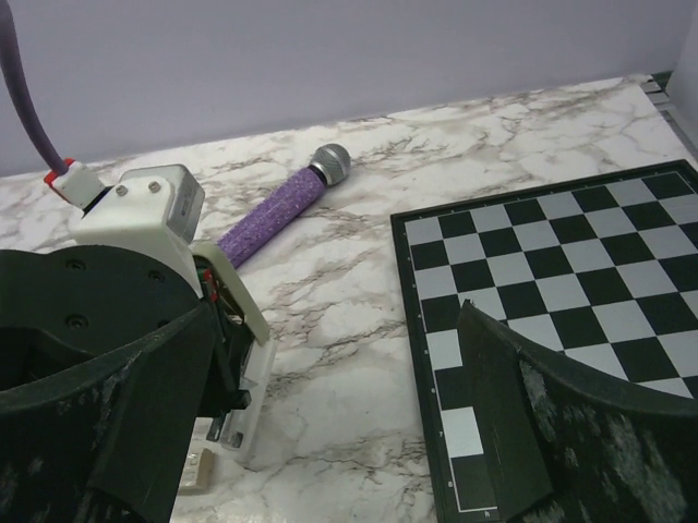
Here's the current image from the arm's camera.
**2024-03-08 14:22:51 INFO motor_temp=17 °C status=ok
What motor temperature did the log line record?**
The log line recorded a motor temperature of 17 °C.

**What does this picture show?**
It shows a marble-patterned table with a purple microphone and a black-and-white checkered board on it, seen past the dark jaws of a gripper.

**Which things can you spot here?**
Checkered board, purple microphone, white-and-black device with a cable, gripper jaws

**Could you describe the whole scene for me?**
A white tabletop with grey-brown marble veining sits against a plain pale wall. A black-and-white checkered board lies on the right, and a purple microphone with a silver head rests further back toward the left. Dark gripper jaws fill the lower corners, with a white-and-black device and its cable on the left.

**What distance is there between the spot at pixel (554, 57) and the point at (199, 470)?**
approximately 0.662m

